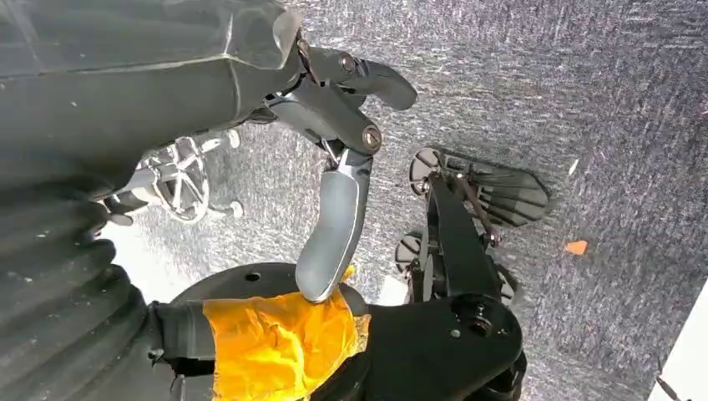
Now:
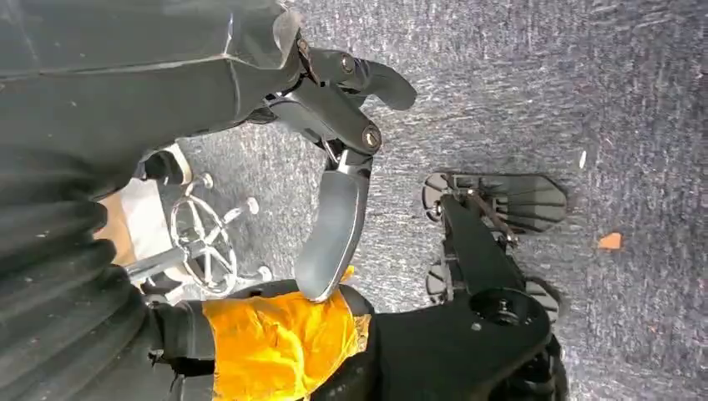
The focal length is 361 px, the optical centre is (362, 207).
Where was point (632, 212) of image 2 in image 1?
[603, 225]
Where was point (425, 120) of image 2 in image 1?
[430, 92]
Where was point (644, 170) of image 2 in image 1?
[626, 190]
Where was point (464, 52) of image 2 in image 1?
[487, 29]
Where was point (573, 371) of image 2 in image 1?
hidden
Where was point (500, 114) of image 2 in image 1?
[507, 103]
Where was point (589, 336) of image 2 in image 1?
[533, 324]
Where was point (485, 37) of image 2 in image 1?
[512, 18]
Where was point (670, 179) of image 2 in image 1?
[646, 202]
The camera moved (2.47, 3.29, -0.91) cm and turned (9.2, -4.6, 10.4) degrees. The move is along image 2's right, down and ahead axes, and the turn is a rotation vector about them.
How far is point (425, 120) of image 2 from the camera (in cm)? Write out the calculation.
Same point in image 1: (430, 92)
Lens distortion: small
With the camera's turn undone = (430, 92) rotated by (-9.2, 4.6, -10.4) degrees = (441, 139)
Parallax in y = 139 - 120 = 19 px
Pixels from centre = 139 - 207 = -68 px
Depth = (focal length × move down - pixels from centre × move ahead) / parallax = (361 × 3.29 - (-68) × (-0.91)) / 19 = (1187.69 - 61.88) / 19 = 1125.81 / 19 = 59.3 cm
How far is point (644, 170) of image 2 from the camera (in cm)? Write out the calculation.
Same point in image 1: (626, 190)
Lens distortion: small
With the camera's turn undone = (626, 190) rotated by (-9.2, 4.6, -10.4) degrees = (669, 195)
Parallax in x = 669 - 644 = 25 px
Pixels from centre = 669 - 362 = 307 px
Depth = (focal length × move right - pixels from centre × move ahead) / parallax = (361 × 2.47 - 307 × (-0.91)) / 25 = (891.67 - (-279.37)) / 25 = 1171.04 / 25 = 46.8 cm
